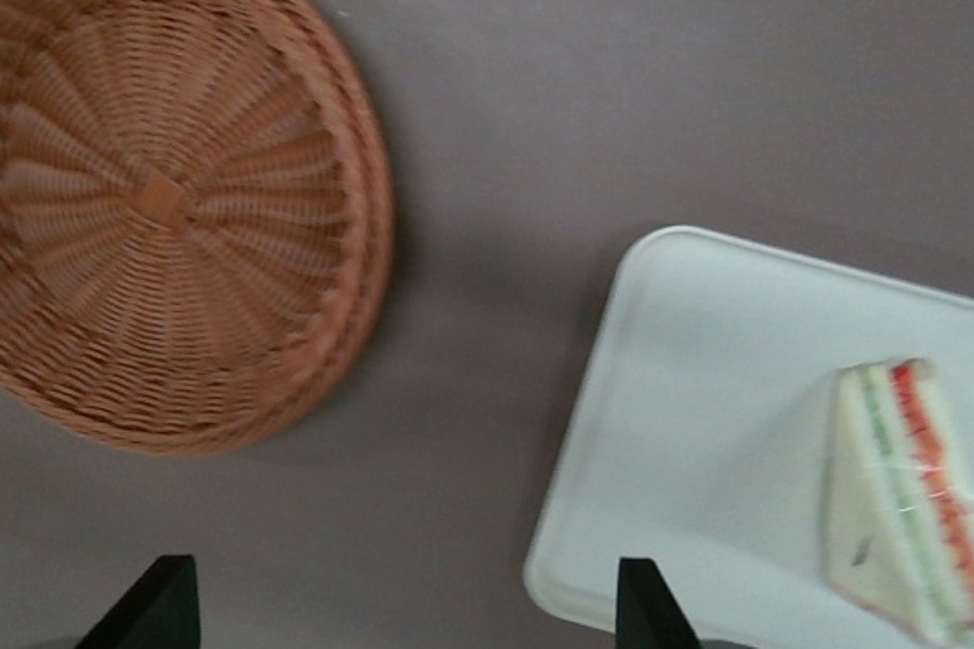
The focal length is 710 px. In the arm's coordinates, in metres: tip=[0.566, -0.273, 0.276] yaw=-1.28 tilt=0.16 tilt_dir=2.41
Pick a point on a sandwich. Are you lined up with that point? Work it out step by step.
Sandwich: at (908, 504)
Where the gripper would land: (507, 310)
Offset right in the picture ≈ 0.212 m
Offset up in the picture ≈ -0.086 m
Picture right, in the arm's axes = (cos(yaw), sin(yaw)) = (cos(-1.28), sin(-1.28)) = (0.287, -0.958)
Picture up, in the arm's axes = (-sin(yaw), cos(yaw)) = (0.958, 0.287)
Move = offset right × picture right + offset up × picture up = 0.212 × (0.287, -0.958) + (-0.086) × (0.958, 0.287) = (-0.022, -0.228) m
Target = tip + move = (0.566, -0.273) + (-0.022, -0.228) = (0.544, -0.501) m
Distance to move = √((-0.022)² + (-0.228)²) = 0.229 m
Lined up (within 0.02 m)? 0.229 ≥ 0.02, so no
